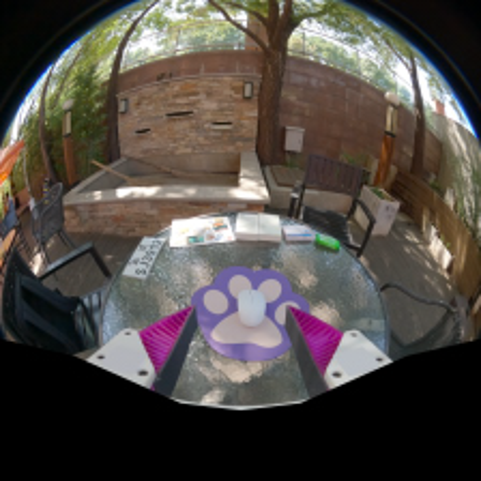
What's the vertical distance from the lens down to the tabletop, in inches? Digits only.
15.1

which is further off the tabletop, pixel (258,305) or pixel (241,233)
pixel (258,305)

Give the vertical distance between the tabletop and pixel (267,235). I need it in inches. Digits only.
0.7

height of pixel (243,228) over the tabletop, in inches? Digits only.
1.0

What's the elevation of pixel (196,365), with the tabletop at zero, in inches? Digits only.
0.0

